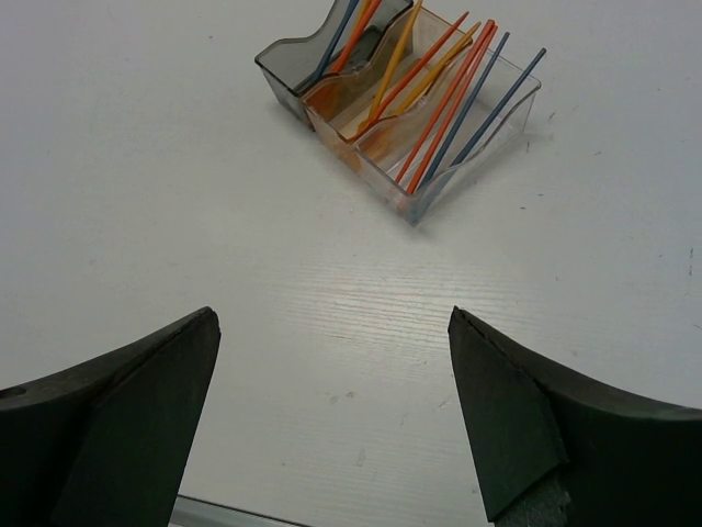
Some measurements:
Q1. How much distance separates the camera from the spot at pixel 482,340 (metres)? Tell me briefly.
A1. The depth is 0.113 meters.

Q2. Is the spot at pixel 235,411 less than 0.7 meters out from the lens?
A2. yes

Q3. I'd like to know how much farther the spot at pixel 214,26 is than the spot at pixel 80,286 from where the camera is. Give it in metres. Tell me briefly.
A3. 0.100 meters more distance.

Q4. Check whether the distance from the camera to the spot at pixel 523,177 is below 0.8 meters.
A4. yes

